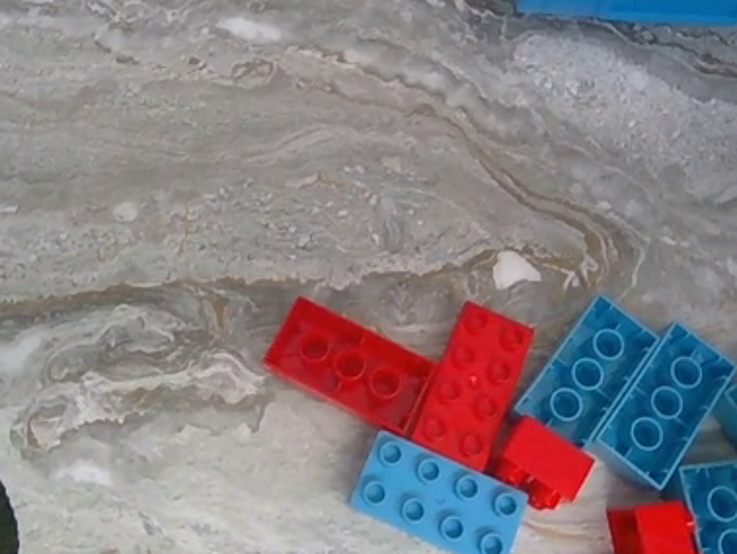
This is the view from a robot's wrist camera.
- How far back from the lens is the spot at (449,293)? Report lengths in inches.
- 13.7 in.
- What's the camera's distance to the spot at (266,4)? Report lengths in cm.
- 39.0 cm.
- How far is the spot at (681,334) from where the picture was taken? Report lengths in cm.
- 32.4 cm.
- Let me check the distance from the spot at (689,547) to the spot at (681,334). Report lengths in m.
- 0.085 m.
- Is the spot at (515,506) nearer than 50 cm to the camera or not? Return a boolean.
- True
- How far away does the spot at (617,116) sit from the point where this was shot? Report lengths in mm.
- 381 mm.
